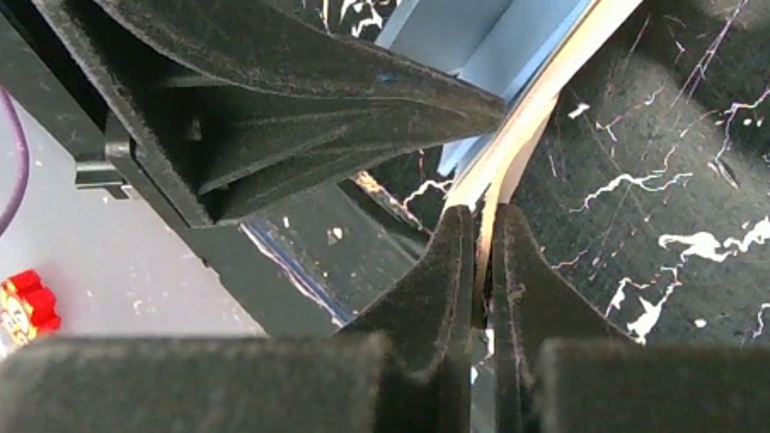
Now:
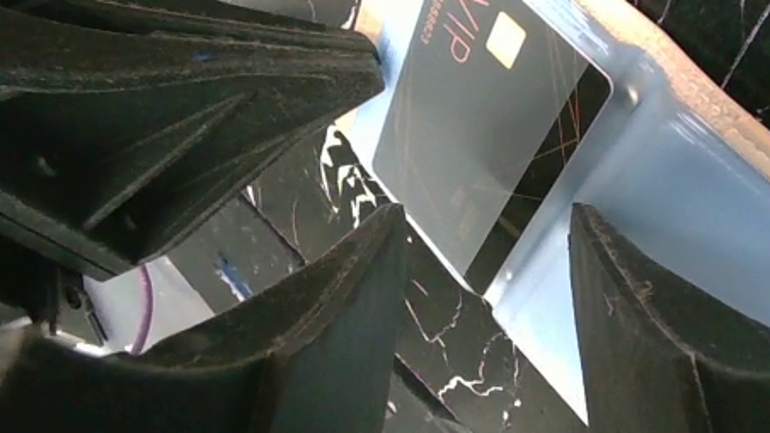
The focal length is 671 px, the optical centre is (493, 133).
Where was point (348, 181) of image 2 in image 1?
[354, 7]
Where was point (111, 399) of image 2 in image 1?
on the gripper
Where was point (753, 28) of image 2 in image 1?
out of view
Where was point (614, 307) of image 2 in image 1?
on the gripper
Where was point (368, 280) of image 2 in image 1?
on the gripper
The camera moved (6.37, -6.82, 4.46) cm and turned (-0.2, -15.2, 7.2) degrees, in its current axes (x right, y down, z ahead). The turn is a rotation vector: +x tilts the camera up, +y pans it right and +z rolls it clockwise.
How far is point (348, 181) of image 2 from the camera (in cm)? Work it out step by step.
In image 1: (354, 7)
Lens distortion: small
Without the rotation = (354, 7) rotated by (0.2, 15.2, -7.2) degrees = (519, 14)
Shift in x = 519 - 348 = 171 px
Pixels from centre = 519 - 493 = 26 px
Depth = (focal length * move right - pixels from centre * move ahead) / shift = (671 * 6.37 - 26 * 4.46) / 171 = (4274.27 - 115.96) / 171 = 4158.31 / 171 = 24.3 cm
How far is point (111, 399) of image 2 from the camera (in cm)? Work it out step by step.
In image 1: it moves with the camera, so can't triangulate
Depth ~ 4.2 cm
